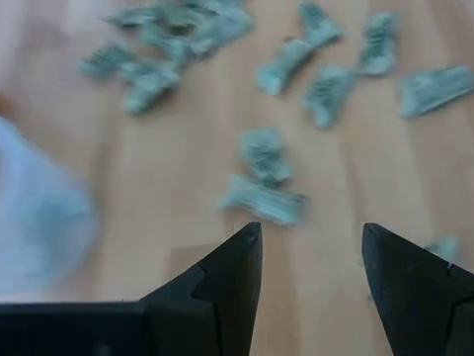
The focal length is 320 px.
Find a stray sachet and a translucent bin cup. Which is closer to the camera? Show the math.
Stray sachet: at (434, 87), depth ≈ 22.6 cm
Translucent bin cup: at (30, 213), depth ≈ 16.9 cm
Compare the depths: 16.9 < 22.6
Closer: translucent bin cup
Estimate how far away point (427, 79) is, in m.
0.23
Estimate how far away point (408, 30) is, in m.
0.26
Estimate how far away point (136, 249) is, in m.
0.22
